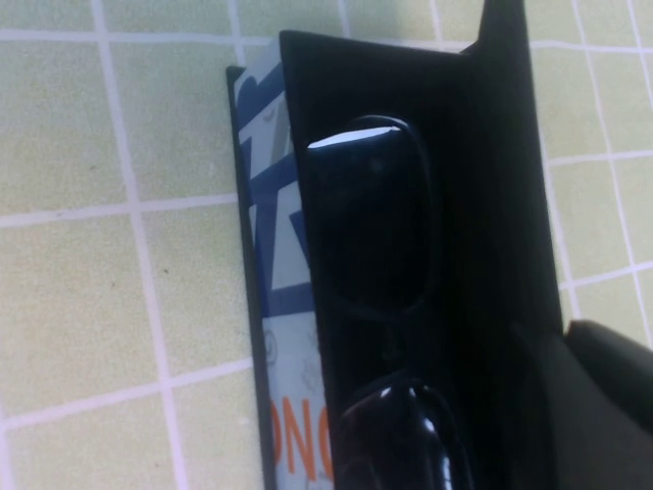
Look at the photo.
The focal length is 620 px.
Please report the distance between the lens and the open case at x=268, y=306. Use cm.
17.2 cm, roughly.
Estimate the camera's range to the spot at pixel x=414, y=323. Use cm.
It's about 18.8 cm away.
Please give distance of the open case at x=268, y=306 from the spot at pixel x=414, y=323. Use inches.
About 1.8 in.
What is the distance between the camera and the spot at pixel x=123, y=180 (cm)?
About 17.0 cm from the camera.
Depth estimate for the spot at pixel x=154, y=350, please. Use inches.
It's about 6.6 in away.
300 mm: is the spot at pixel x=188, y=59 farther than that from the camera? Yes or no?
No
